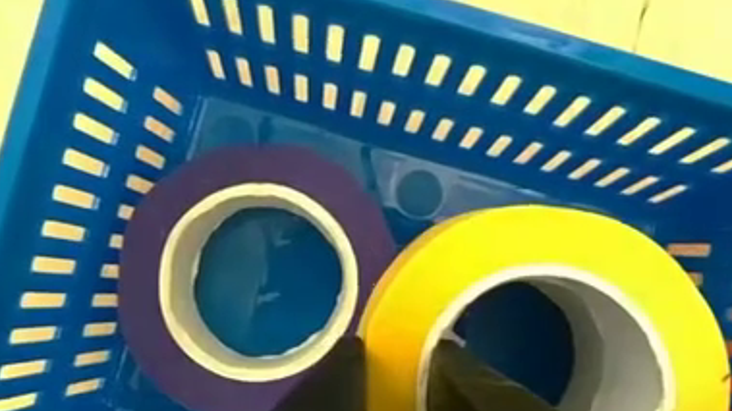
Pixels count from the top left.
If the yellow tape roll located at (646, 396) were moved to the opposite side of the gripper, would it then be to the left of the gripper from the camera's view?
yes
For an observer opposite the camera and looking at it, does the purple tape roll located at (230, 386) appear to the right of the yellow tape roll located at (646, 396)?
yes
